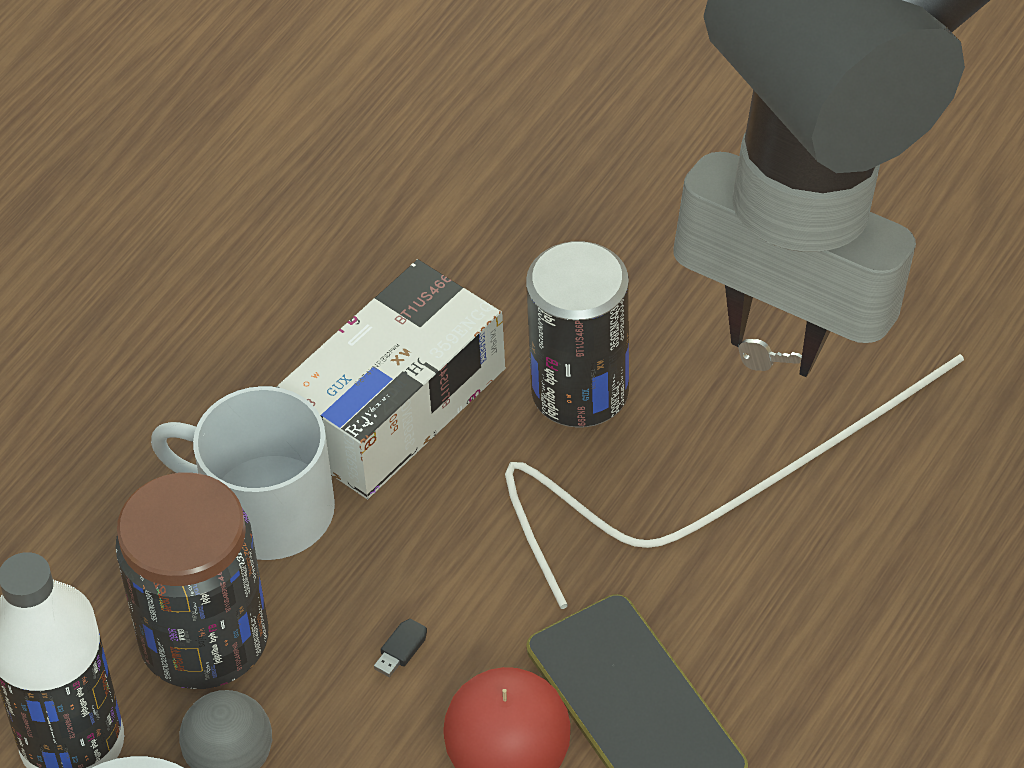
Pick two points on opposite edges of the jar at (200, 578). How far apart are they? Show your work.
Actual span ~ 8.1 cm
Edges: (126, 593), (257, 567)
Span in pixels = sqrt((257 - 126)**2 + (593 - 567)**2) = 134 px
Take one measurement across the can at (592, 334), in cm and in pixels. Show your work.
Actual span ~ 6.5 cm
Edges: (529, 334), (628, 334)
Span in pixels = 628 - 529 = 99 px
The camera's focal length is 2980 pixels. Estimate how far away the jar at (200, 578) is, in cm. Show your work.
Distance = focal length * actual span / span in pixels = 2980 * 8.1 / 134 = 180.1 cm
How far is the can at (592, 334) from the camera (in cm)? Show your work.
Distance = focal length * actual span / span in pixels = 2980 * 6.5 / 99 = 195.7 cm
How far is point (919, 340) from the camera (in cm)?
203.3
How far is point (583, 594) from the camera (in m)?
1.91
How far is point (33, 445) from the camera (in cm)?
200.3
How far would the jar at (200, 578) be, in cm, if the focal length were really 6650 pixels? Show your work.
Distance = focal length * actual span / span in pixels = 6650 * 8.1 / 134 = 402.0 cm
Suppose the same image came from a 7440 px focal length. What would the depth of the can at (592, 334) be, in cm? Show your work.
Distance = focal length * actual span / span in pixels = 7440 * 6.5 / 99 = 488.5 cm
